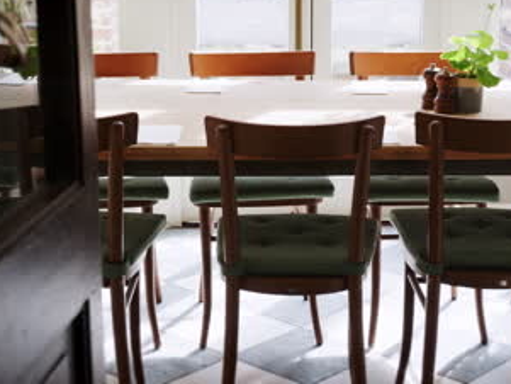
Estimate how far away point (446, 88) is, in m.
2.469
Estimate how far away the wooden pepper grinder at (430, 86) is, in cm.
258.8
